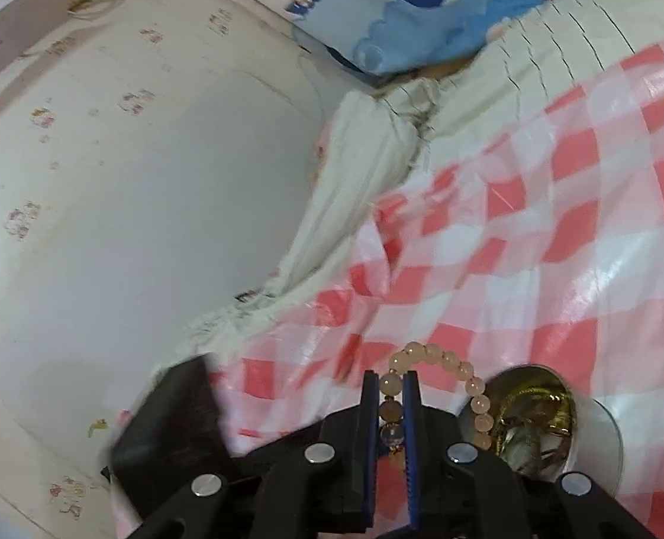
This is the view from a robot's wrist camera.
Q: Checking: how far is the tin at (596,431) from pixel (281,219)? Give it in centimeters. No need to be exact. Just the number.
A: 105
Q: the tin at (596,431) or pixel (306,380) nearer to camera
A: tin at (596,431)
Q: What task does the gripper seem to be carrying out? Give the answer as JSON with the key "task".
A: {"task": "moving a beaded bracelet into or out of a round container"}
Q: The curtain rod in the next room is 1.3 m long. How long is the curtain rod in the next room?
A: 1.3 m
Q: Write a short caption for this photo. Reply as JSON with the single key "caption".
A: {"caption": "A black gripper holds a beaded bracelet near a metal container on a red and white checked sheet"}
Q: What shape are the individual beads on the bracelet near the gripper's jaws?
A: Round
